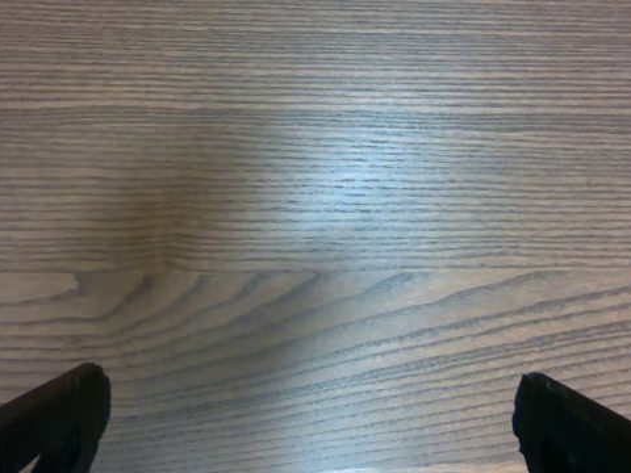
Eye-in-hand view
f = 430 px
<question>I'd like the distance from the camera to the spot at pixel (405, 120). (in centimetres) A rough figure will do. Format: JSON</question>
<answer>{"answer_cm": 24}</answer>
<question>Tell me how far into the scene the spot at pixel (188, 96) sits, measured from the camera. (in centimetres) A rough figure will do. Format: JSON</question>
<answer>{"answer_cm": 23}</answer>
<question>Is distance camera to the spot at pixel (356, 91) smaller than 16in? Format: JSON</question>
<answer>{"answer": true}</answer>
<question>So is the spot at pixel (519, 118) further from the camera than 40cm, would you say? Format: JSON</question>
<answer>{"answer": false}</answer>
